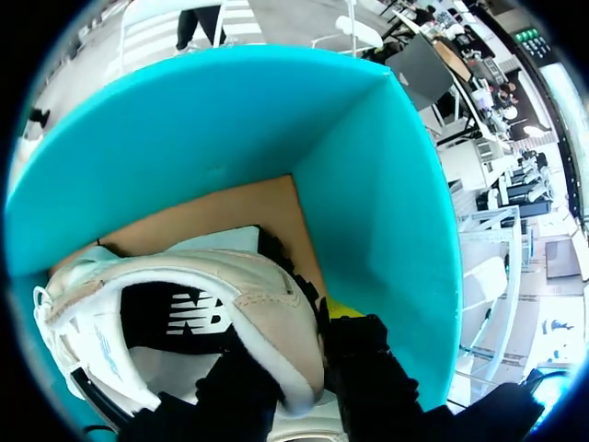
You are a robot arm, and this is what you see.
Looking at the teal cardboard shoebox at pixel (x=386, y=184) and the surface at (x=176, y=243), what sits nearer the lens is the teal cardboard shoebox at pixel (x=386, y=184).
